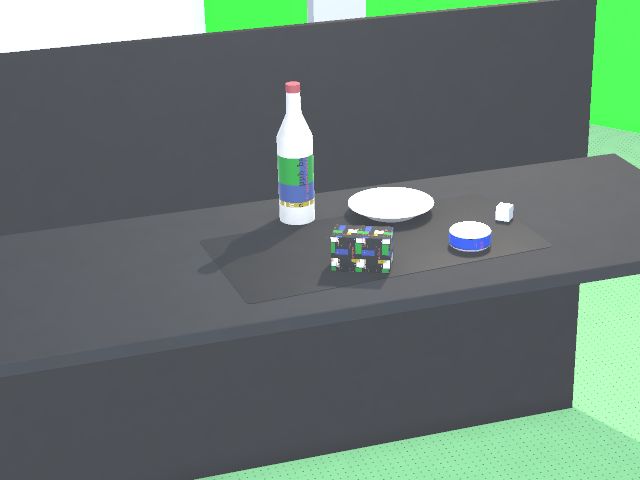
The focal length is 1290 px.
Quick check: how far is the box at (362, 248) from the cube at (504, 212)? Roughly is fine.
=> ~0.4 meters
How far into the scene is the box at (362, 248), counting from the camera? Roughly is fine.
=> Estimated at 2.5 meters.
Tell me: the bottle at (295, 163) or the spot at (355, 178), which is nearer the camera?
=> The bottle at (295, 163).
Compute the depth of the spot at (294, 86) in camera coordinates. Roughly is fine.
=> Estimated at 2.6 meters.
